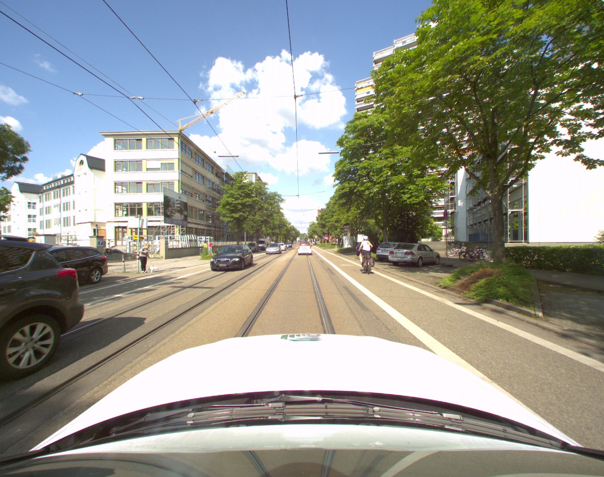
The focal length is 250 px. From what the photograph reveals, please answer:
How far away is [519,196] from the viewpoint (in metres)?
17.1

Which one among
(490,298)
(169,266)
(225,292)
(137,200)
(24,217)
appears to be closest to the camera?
(490,298)

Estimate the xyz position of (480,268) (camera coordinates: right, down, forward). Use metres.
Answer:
(5.40, 0.90, 7.52)

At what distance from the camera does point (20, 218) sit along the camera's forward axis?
71.2 m

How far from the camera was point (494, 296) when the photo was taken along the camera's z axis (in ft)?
20.0

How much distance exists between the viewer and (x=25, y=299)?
2787 mm

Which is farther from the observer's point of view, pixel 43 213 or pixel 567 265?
pixel 43 213

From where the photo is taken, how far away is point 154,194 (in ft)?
141

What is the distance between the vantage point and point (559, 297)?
22.7ft

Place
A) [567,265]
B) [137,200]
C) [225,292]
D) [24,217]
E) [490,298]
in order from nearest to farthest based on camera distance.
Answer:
[490,298], [225,292], [567,265], [137,200], [24,217]

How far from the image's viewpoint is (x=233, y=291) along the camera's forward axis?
7.61m

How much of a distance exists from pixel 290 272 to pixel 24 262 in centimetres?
986

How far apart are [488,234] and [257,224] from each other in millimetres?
31538

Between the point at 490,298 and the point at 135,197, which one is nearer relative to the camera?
the point at 490,298

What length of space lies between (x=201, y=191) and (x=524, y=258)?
53.2 m

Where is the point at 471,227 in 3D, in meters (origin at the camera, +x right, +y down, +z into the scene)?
(21.86, -1.40, 32.12)

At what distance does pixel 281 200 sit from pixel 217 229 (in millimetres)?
25020

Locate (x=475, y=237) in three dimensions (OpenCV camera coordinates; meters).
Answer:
(16.20, -0.12, 23.24)

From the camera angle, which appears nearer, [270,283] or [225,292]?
[225,292]

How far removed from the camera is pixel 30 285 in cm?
284

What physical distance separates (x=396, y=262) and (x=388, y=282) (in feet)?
21.6

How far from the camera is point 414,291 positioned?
7592 mm

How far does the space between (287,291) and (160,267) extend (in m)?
12.8
